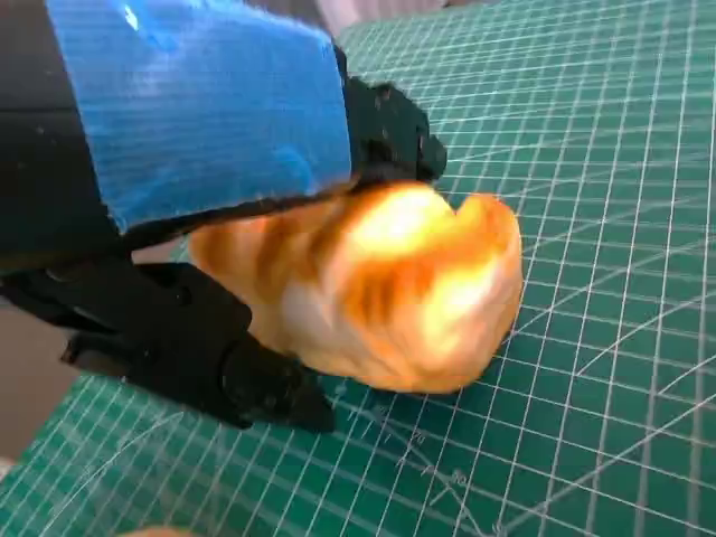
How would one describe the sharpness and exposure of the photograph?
The image is somewhat blurred, with overly bright patches on the orange and white object.

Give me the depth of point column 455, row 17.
Roughly 26.8 centimetres.

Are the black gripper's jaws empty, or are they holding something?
Holding something

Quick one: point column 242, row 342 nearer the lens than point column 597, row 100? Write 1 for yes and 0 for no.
1

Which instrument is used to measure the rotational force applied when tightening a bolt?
A torque wrench

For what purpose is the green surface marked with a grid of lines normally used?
Protecting a work surface during cutting

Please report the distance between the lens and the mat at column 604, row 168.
Roughly 16.0 centimetres.

